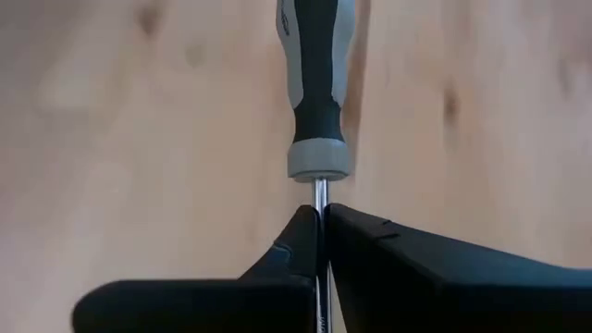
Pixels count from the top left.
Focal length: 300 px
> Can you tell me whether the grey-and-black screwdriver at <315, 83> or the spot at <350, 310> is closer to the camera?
the spot at <350, 310>
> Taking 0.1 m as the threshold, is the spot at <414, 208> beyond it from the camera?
yes
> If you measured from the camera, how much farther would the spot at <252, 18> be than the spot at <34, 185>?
about 0.043 m
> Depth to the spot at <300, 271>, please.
about 0.061 m
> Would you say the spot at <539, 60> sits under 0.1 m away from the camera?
no
